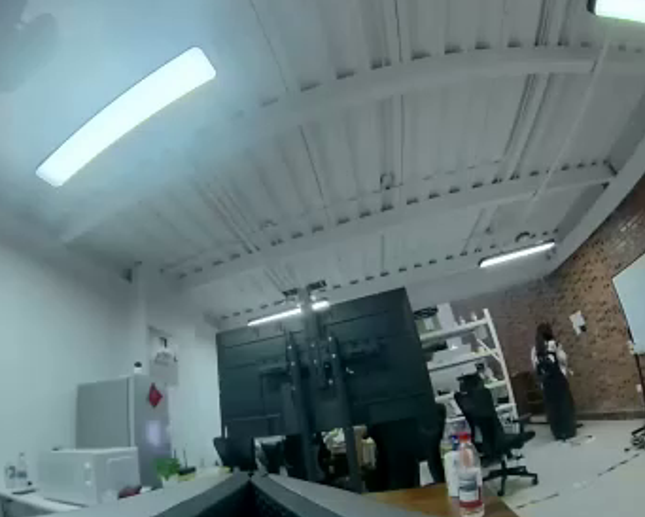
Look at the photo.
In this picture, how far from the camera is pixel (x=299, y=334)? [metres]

1.677

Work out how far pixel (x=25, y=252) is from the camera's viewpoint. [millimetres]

1587

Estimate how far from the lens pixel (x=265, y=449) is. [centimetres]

229.2

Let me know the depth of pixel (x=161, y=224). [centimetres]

254.2

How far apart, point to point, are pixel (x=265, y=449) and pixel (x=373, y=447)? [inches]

41.9

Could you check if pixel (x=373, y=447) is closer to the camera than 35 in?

no

